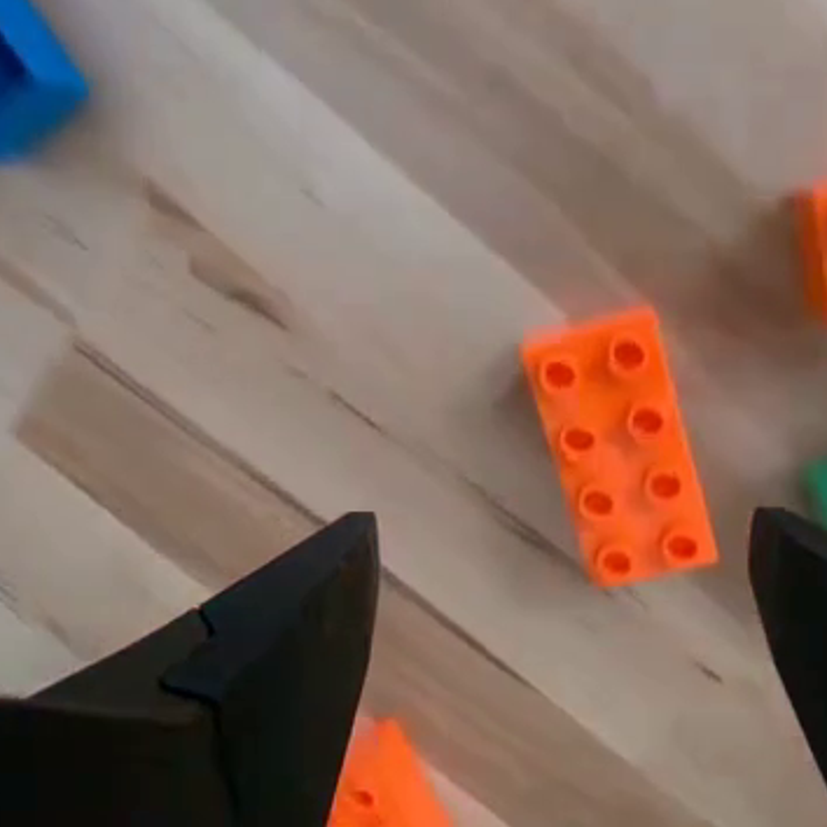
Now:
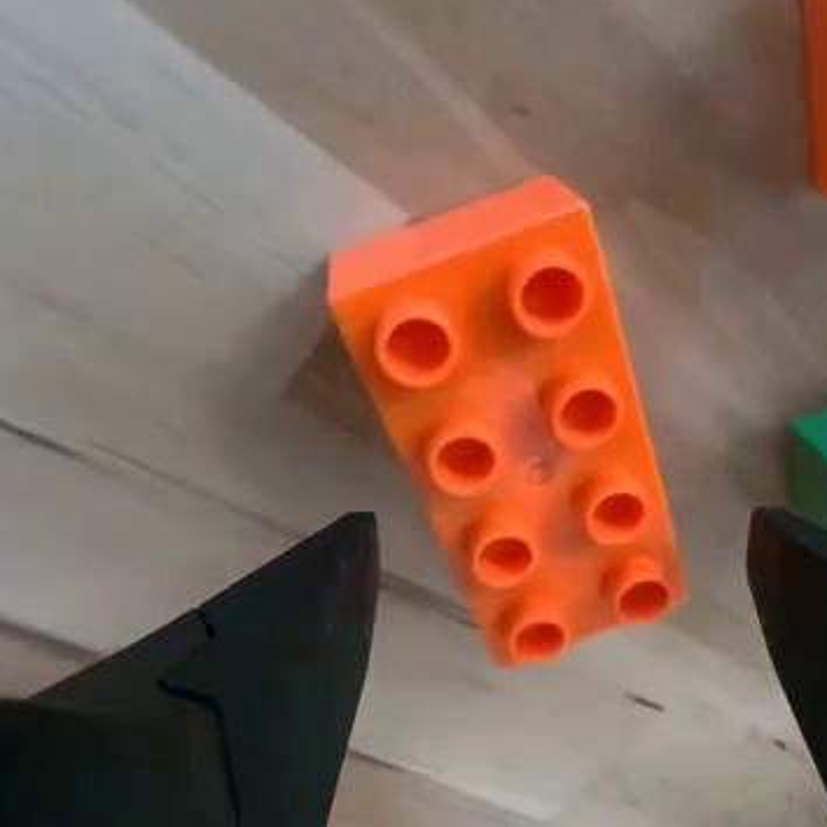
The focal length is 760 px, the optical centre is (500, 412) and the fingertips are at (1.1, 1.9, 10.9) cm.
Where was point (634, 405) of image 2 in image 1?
[676, 422]
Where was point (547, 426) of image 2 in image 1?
[625, 426]
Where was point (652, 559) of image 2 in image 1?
[686, 522]
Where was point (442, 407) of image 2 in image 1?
[569, 409]
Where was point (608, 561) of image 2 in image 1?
[659, 519]
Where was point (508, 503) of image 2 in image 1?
[601, 470]
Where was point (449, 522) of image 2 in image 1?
[569, 478]
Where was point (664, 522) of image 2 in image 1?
[698, 502]
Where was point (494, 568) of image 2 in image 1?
[590, 511]
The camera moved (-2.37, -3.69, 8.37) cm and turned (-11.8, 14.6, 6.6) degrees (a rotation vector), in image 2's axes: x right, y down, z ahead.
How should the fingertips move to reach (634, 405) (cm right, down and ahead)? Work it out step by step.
In image 1: (676, 422)
Lens distortion: small
Without the rotation = (676, 422) rotated by (11.8, -14.6, -6.6) degrees = (471, 256)
Parallax in x = 471 - 634 = -163 px
Pixels from centre = 471 - 500 = -29 px
Depth = (focal length × move right - pixels from centre × move ahead) / parallax = (760 × (-2.37) - (-29) × 8.37) / (-163) = (-1801.2 - (-242.73)) / (-163) = -1558.47 / (-163) = 9.6 cm
Right of the camera = (x - centre x) × depth / focal length = (634 - 500) × 9.6 / 760 = 1.7 cm
Down from the camera = (y - centre y) × depth / focal length = (405 - 412) × 9.6 / 760 = -0.1 cm
From the fingertips = (right, down, depth) - fingertips = (1.7, -0.1, 9.6) - (1.1, 1.9, 10.9) = (0.6, -2.0, -1.3) cm
Between the fingers? no
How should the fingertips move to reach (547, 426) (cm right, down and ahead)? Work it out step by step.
In image 1: (625, 426)
Lens distortion: small
Without the rotation = (625, 426) rotated by (11.8, -14.6, -6.6) degrees = (422, 264)
Parallax in y = 264 - 426 = -162 px
Pixels from centre = 264 - 412 = -148 px
Depth = (focal length × move down - pixels from centre × move ahead) / parallax = (760 × (-3.69) - (-148) × 8.37) / (-162) = (-2804.4 - (-1238.76)) / (-162) = -1565.64 / (-162) = 9.7 cm
Right of the camera = (x - centre x) × depth / focal length = (547 - 500) × 9.7 / 760 = 0.6 cm
Down from the camera = (y - centre y) × depth / focal length = (426 - 412) × 9.7 / 760 = 0.2 cm
From the fingertips = (right, down, depth) - fingertips = (0.6, 0.2, 9.7) - (1.1, 1.9, 10.9) = (-0.5, -1.7, -1.2) cm
Between the fingers? no
